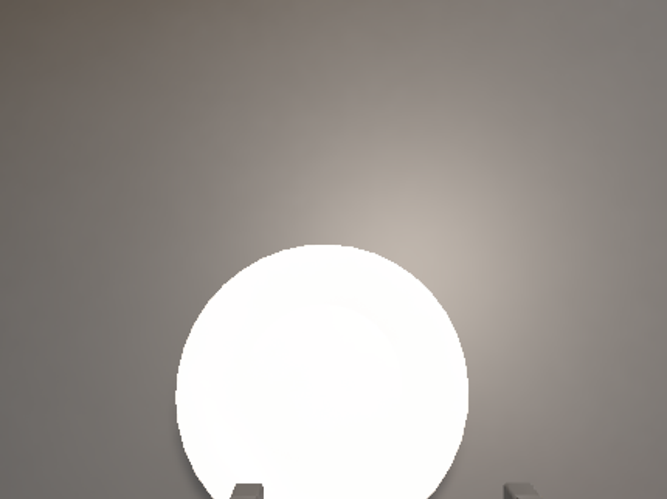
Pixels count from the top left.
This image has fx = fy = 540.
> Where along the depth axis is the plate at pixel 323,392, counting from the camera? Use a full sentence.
From the lens, the plate at pixel 323,392 is about 34.1 cm away.
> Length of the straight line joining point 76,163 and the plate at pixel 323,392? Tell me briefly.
Straight-line distance, point 76,163 to the plate at pixel 323,392: 26.1 cm.
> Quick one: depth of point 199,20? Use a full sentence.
The depth of point 199,20 is 47.1 cm.
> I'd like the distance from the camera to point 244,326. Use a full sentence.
In camera coordinates, point 244,326 has a depth of 35.4 cm.
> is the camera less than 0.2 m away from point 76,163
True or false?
false
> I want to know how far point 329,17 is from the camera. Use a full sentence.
The depth of point 329,17 is 46.6 cm.
